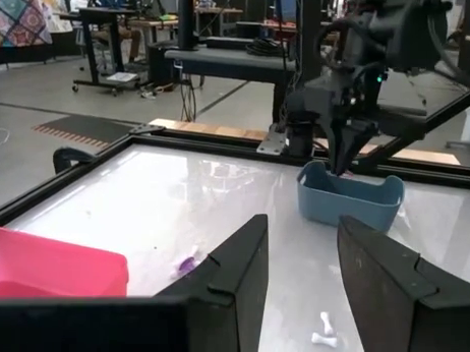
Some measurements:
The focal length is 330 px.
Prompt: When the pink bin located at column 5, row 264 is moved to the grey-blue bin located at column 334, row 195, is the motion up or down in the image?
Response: Up

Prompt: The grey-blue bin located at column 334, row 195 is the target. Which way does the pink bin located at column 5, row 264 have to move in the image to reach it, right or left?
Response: Right

